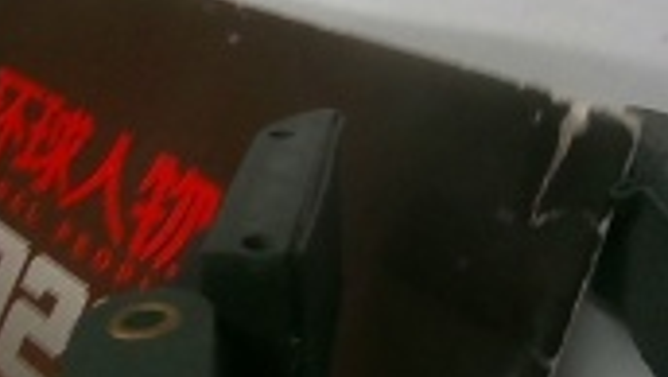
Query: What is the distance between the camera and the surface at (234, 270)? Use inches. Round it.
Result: 3
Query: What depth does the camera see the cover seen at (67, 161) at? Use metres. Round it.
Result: 0.17
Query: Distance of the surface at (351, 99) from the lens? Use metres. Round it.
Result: 0.12
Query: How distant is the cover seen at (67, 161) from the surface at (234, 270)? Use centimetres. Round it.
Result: 10
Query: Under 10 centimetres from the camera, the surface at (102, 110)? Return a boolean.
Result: false
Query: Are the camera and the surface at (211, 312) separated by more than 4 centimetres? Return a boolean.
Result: true
